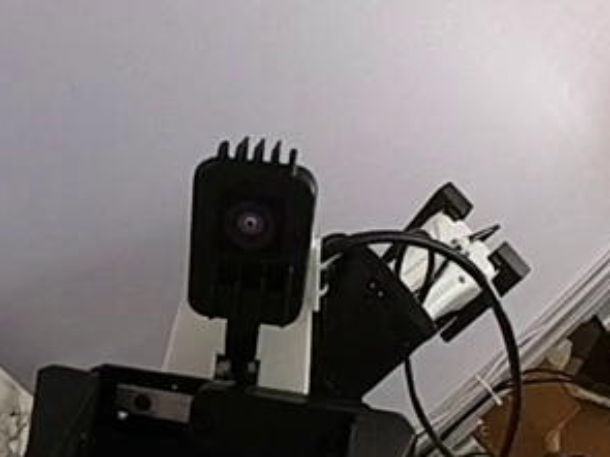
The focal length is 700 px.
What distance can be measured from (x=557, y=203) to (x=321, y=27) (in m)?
0.338

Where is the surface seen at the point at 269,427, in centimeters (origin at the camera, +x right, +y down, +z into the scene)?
(-1.1, 6.2, 21.4)

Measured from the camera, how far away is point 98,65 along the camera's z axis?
2.188ft

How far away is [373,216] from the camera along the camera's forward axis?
748 millimetres

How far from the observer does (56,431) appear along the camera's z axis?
17.6 centimetres

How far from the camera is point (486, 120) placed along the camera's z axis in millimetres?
759

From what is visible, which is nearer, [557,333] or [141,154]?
[141,154]

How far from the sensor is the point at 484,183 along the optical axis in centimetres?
77.0

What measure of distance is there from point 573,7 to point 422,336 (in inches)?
24.26

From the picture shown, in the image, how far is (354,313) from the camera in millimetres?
296

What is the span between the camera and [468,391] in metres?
0.804

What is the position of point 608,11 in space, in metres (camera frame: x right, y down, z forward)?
(0.369, -0.267, 0.771)

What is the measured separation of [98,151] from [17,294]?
0.171 meters

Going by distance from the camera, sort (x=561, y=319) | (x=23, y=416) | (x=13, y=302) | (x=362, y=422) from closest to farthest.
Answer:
(x=362, y=422) → (x=23, y=416) → (x=13, y=302) → (x=561, y=319)

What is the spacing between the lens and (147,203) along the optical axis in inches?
27.45

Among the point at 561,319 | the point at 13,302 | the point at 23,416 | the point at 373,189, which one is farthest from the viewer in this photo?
the point at 561,319

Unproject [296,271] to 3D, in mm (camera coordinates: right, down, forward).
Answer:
(-3, 13, 214)

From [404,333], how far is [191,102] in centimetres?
45.8

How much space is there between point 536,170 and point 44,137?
53.9 cm

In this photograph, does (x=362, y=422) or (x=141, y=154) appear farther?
(x=141, y=154)

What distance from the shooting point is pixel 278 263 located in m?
0.213

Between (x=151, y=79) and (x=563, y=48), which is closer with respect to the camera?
(x=151, y=79)
